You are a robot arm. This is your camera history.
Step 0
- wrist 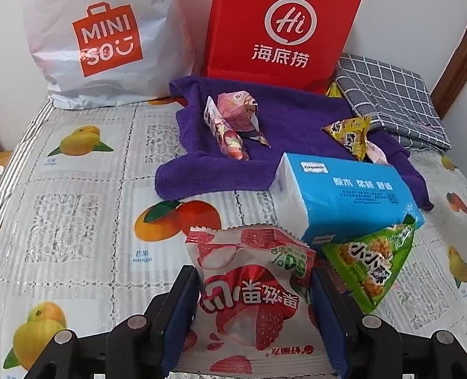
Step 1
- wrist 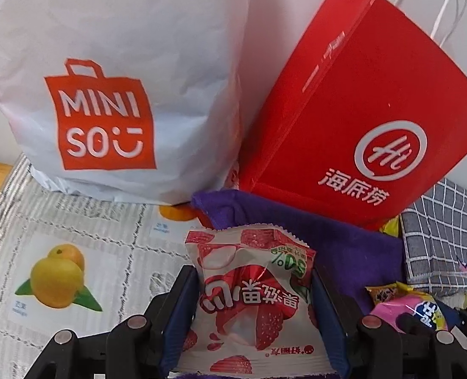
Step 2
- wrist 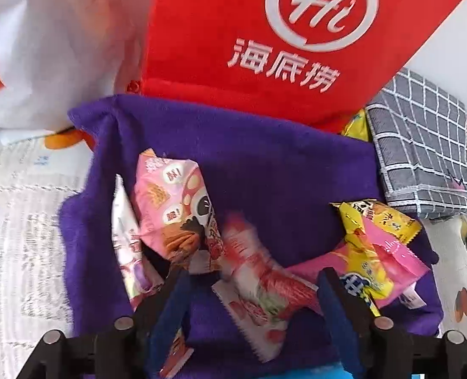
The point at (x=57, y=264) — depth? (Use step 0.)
18.6 cm.

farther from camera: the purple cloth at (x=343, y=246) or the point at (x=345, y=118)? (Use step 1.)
The purple cloth at (x=343, y=246).

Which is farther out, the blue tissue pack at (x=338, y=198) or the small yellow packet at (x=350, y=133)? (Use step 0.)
The small yellow packet.

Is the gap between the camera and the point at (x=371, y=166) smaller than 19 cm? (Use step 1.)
No.

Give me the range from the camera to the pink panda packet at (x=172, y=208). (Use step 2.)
15.2 cm.

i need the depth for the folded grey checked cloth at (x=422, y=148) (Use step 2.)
29.5 cm.

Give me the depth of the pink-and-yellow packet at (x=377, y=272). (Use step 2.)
16.4 cm.

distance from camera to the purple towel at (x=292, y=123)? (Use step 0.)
40.2 cm.

